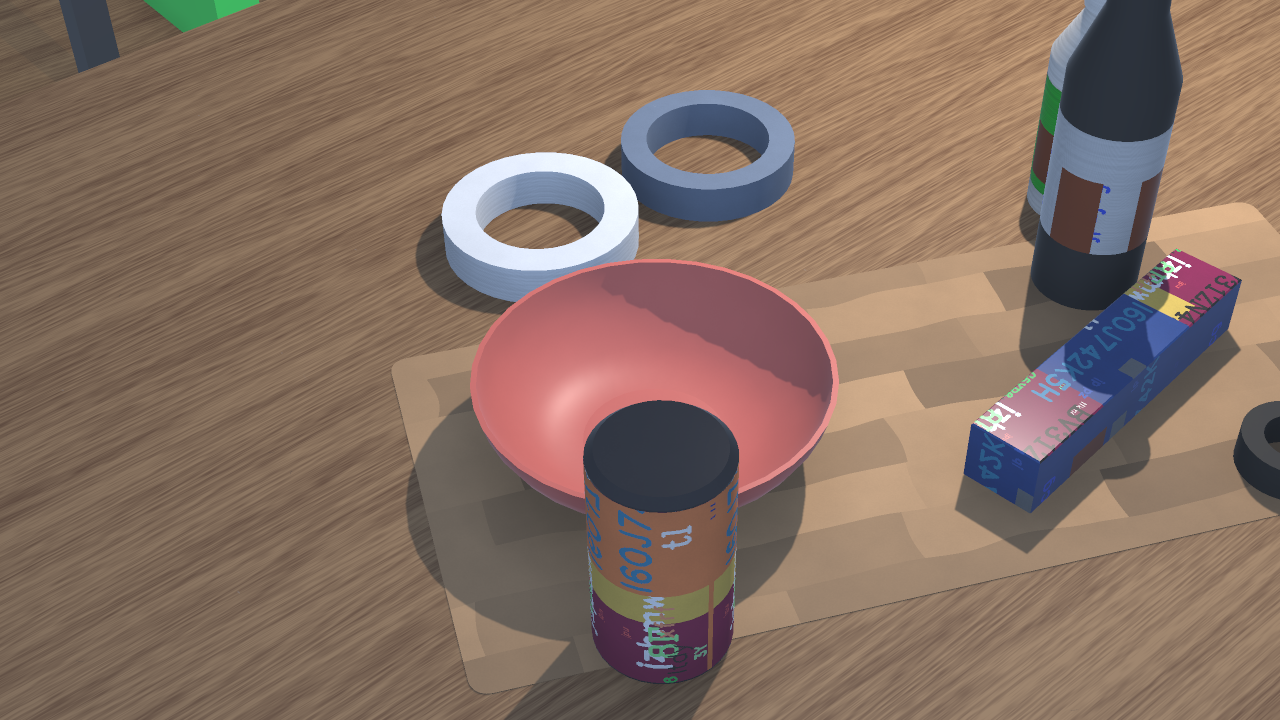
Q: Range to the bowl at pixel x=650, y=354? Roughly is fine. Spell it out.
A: ninety-four centimetres
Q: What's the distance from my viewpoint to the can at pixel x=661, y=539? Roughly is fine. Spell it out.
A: seventy-two centimetres
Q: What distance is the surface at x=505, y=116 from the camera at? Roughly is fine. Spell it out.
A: one hundred thirteen centimetres
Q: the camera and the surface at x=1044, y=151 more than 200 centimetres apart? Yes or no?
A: no
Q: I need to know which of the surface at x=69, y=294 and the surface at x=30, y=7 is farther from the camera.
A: the surface at x=30, y=7
